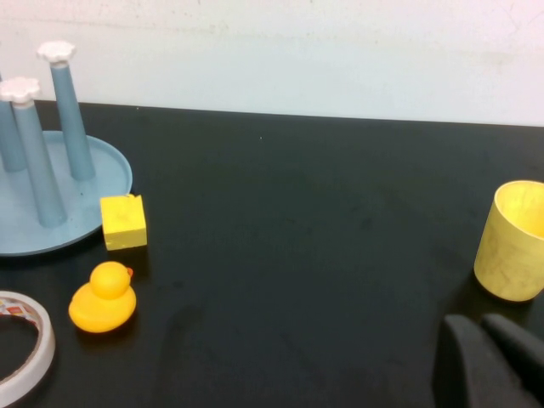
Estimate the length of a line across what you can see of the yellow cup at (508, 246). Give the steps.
Real span: about 8.5 cm
Endpoints: (508, 182), (508, 300)
Apparent span = 300 - 182 = 118 px
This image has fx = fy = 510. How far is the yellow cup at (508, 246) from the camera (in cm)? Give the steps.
Distance from the camera = focal length * real span / apparent span = 510 * 8.5 / 118 = 36.7 cm
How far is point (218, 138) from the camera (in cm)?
48.6
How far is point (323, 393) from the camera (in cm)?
30.7
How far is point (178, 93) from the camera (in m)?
0.512
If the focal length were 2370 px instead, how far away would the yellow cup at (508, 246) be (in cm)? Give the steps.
Distance from the camera = focal length * real span / apparent span = 2370 * 8.5 / 118 = 170.7 cm
